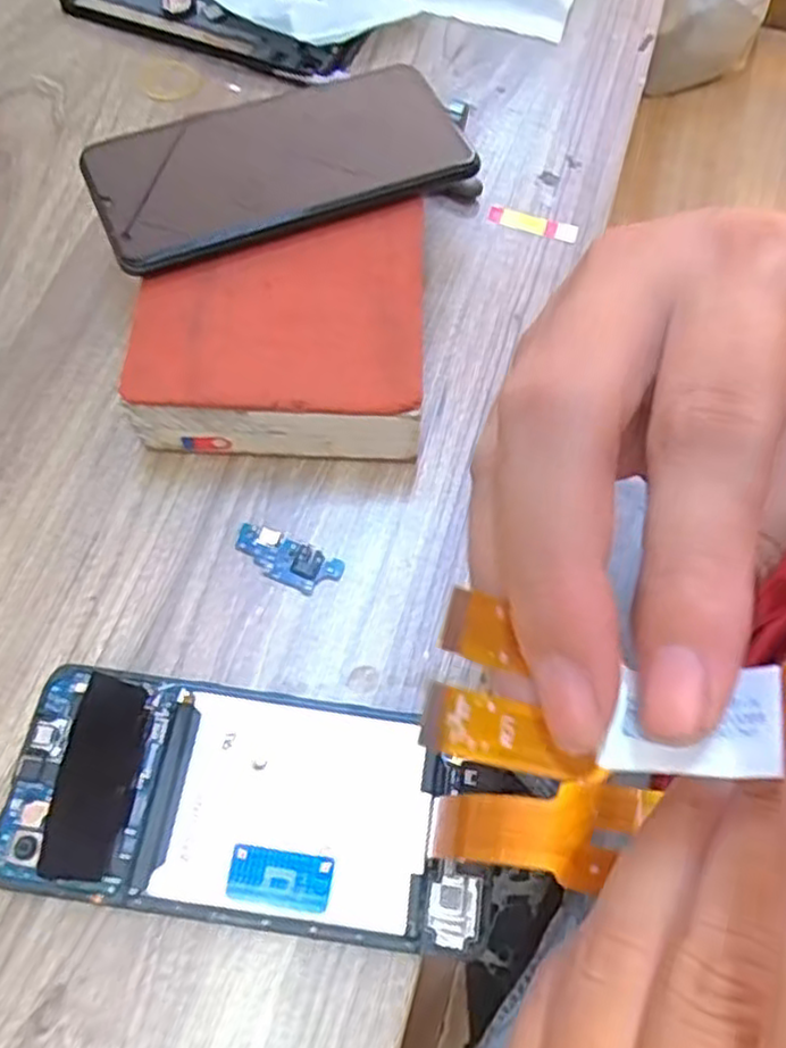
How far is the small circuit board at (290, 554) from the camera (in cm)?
30.8
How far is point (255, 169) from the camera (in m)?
0.328
